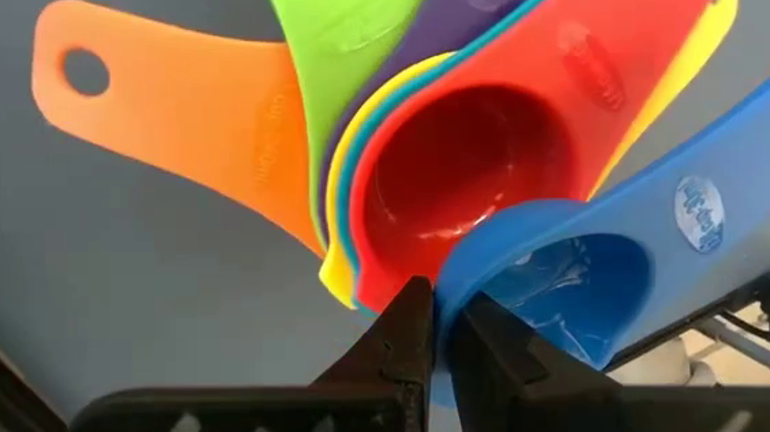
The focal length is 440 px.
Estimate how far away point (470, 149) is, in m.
0.120
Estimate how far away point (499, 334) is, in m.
0.073
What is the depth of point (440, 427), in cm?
25.8
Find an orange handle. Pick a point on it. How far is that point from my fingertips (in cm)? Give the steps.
Where the fingertips would meet: at (438, 295), depth ≈ 11.0 cm
Orange handle: at (195, 112), depth ≈ 11.4 cm
Forward = object depth - fingertip depth = 11.4 - 11.0 = 0.4 cm
Right of the fingertips ≈ -6.3 cm
Down from the fingertips ≈ -4.7 cm
Distance = sqrt(forward^2 + right^2 + down^2) = sqrt(0.4^2 + (-6.3)^2 + (-4.7)^2) = 7.9 cm
